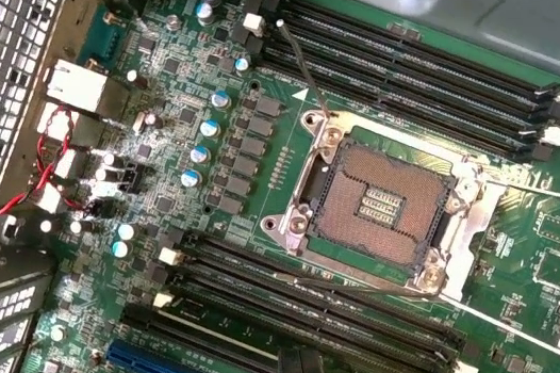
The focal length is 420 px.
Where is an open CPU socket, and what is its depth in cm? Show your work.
Position in the image: (380, 207)
Opposite edges: (299, 175), (470, 241)
Span in the image = √((470 − 299)² + (241 − 175)²) = 183 px
True span ≈ 8.6 cm
Depth = focal length × true span ÷ span in the image = 420 × 8.6 ÷ 183 = 19.7 cm
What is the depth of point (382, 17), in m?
0.205
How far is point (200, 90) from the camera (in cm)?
21.2
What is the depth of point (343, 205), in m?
0.207
